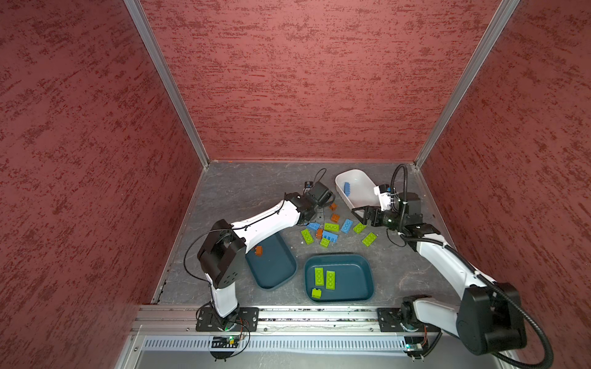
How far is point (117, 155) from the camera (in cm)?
67.4
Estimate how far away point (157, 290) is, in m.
0.856
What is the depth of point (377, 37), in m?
0.803
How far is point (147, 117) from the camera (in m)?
0.813
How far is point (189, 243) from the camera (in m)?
0.934
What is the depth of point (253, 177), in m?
1.180
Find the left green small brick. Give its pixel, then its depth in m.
(315, 293), 0.787 m
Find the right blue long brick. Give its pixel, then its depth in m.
(348, 223), 0.997 m
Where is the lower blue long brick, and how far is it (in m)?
(331, 237), 0.930 m
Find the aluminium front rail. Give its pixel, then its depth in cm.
(159, 320), 75.9 cm
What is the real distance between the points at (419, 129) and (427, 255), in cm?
76.5
